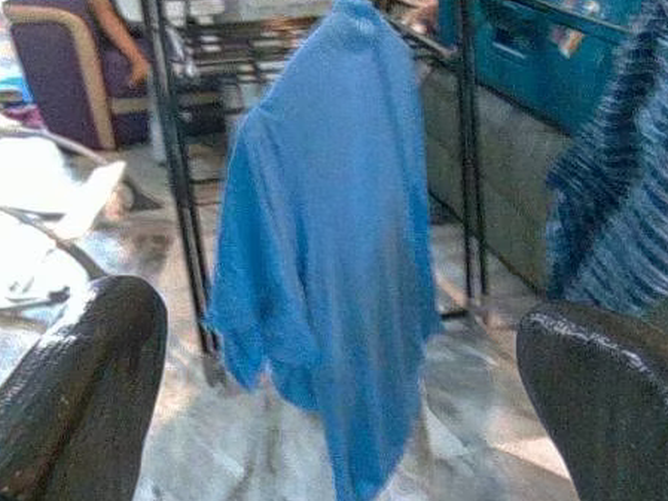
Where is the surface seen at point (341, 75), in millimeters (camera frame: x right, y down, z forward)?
(6, -149, 522)

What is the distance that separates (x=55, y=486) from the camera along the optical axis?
5.9 cm

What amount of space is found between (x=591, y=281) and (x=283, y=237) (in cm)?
40.5

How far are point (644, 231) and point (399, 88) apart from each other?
28.5cm

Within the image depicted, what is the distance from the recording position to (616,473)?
0.076m

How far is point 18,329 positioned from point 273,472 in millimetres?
655

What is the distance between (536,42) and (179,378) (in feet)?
2.989

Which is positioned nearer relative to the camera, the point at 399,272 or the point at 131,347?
the point at 131,347

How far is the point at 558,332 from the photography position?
3.63 inches

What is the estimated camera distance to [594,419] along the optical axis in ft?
0.267

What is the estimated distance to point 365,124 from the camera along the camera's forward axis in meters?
0.574

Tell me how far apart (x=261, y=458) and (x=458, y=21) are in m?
0.865

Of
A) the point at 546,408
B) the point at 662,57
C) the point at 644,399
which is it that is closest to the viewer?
the point at 644,399

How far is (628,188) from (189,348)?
86.4cm

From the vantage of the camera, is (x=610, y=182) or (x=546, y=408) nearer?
(x=546, y=408)

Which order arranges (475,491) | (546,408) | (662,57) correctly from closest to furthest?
(546,408) → (662,57) → (475,491)

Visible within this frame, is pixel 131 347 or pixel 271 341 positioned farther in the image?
pixel 271 341

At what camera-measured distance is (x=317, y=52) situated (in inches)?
19.13

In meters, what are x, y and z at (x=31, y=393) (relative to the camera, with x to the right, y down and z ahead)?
(-0.033, 0.016, 0.064)

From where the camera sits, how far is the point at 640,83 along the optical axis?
2.075 feet

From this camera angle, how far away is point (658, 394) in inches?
2.73

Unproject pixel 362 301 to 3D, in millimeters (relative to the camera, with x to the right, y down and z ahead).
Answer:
(28, 51, 601)

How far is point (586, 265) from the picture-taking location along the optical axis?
2.283ft
